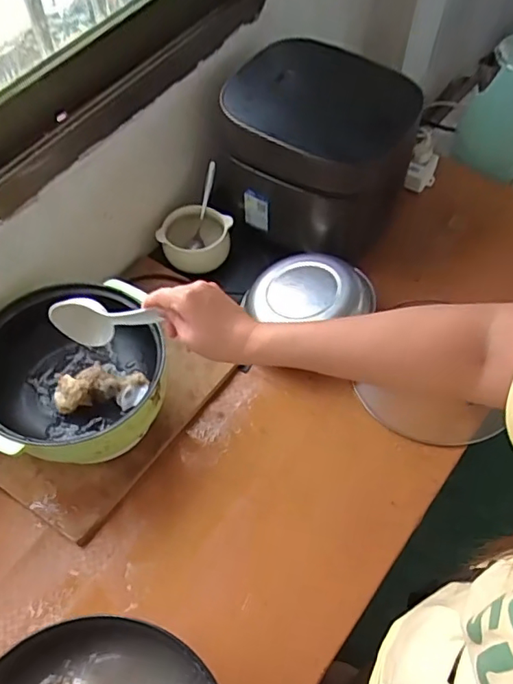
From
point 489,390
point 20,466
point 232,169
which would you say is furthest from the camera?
point 232,169

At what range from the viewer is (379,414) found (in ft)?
2.44

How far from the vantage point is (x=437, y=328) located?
0.43 m

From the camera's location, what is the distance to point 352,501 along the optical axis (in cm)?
68.3

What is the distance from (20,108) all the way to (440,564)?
4.255ft

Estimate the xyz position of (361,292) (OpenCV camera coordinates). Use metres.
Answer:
(0.154, -0.059, 0.826)

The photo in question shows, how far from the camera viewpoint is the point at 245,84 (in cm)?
87.9

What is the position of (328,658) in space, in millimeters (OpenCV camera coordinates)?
(87, 383, 563)

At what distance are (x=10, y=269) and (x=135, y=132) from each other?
263 mm

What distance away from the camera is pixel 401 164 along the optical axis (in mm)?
835

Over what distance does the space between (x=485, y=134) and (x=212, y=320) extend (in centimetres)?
83.5

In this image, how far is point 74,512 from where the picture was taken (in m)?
0.66

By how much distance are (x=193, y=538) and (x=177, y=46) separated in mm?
669

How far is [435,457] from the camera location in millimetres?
719

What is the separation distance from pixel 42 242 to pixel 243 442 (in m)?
0.38

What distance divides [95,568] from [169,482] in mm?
147

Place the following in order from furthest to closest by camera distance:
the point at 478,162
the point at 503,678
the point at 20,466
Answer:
the point at 478,162
the point at 20,466
the point at 503,678

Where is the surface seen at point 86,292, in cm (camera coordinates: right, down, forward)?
(-22.3, -5.2, 72.9)

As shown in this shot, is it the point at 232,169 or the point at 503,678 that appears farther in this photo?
the point at 232,169

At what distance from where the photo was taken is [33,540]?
0.65 metres

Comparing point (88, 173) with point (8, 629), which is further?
point (88, 173)

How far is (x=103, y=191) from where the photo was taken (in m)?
0.81
